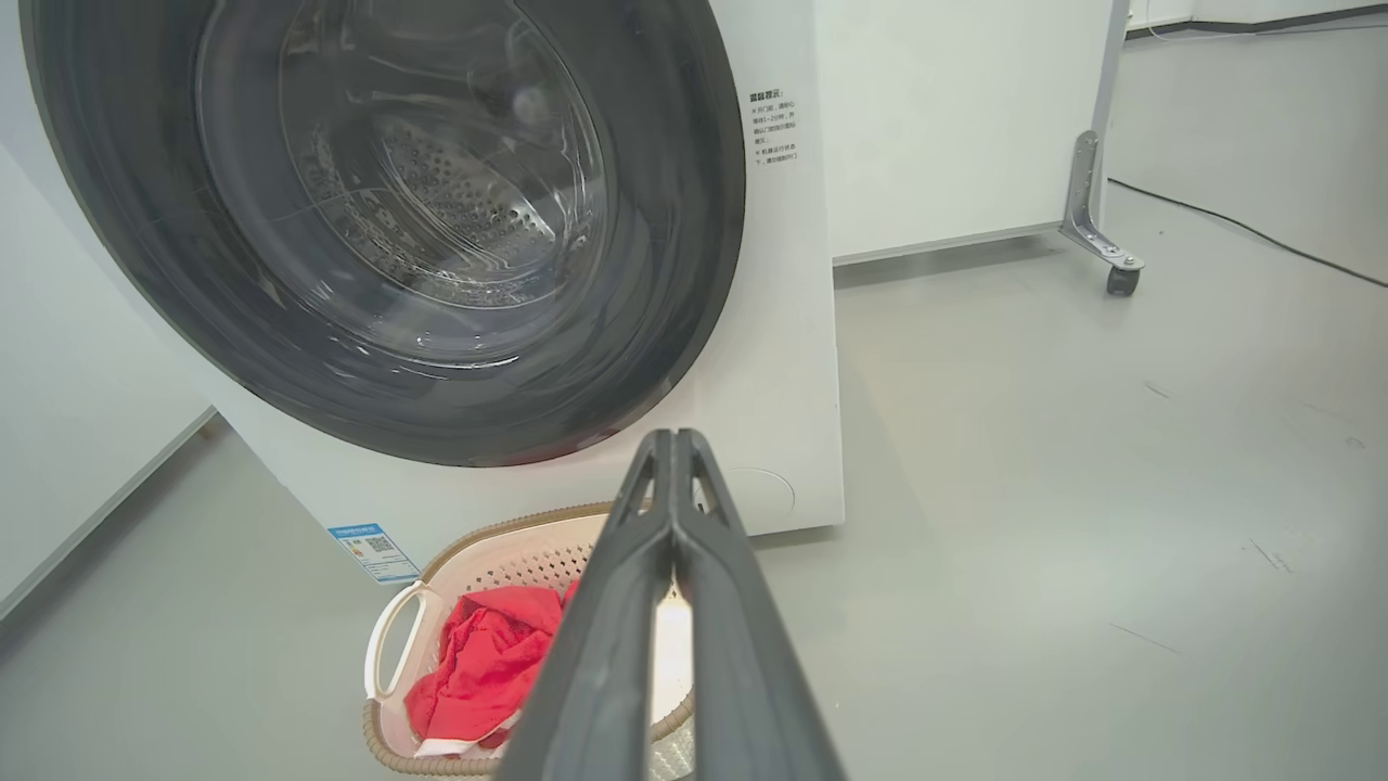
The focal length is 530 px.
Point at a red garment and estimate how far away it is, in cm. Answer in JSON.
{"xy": [464, 698], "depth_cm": 45.2}
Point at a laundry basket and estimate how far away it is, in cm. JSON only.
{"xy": [527, 551], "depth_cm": 57.0}
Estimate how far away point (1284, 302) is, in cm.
79.2
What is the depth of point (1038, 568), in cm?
55.1
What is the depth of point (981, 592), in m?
0.55
